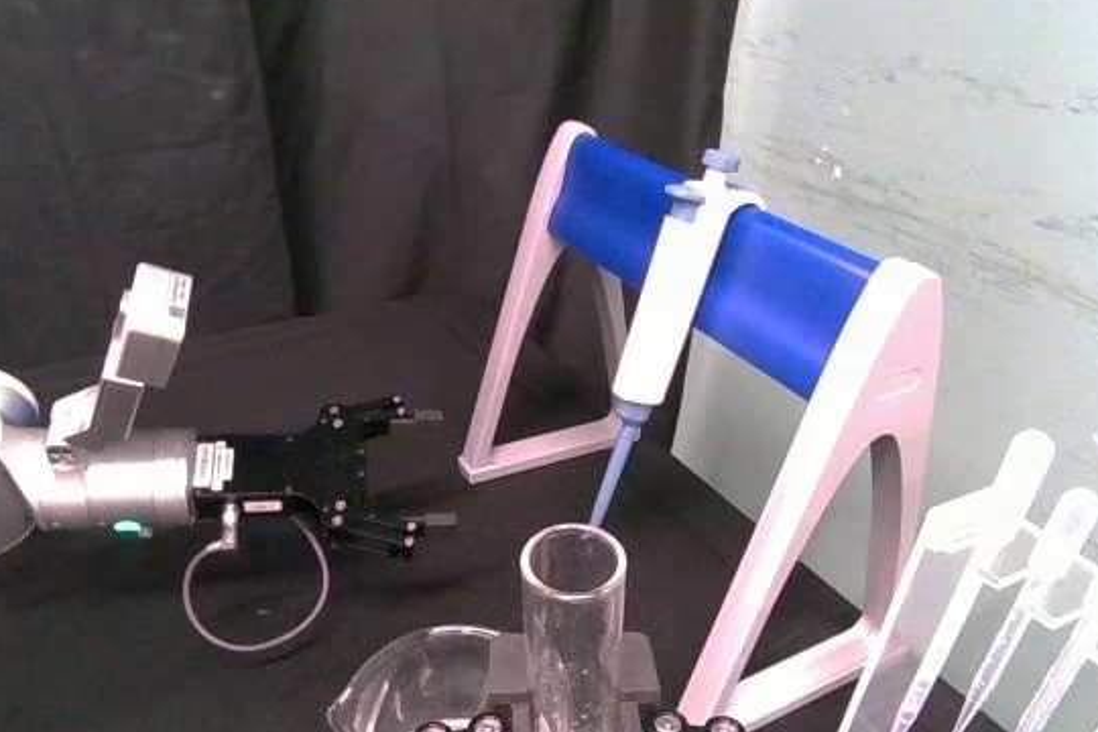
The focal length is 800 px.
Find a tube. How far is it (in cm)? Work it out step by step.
Pixel: (572, 562)
Edges: (527, 673), (617, 673)
Apparent size = 617 - 527 = 90 px
Physical size: about 1.6 cm
Depth = focal length * physical size / apparent size = 800 * 1.6 / 90 = 14.2 cm
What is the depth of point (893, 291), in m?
0.33
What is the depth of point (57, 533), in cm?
57.4
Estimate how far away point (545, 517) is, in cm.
61.5
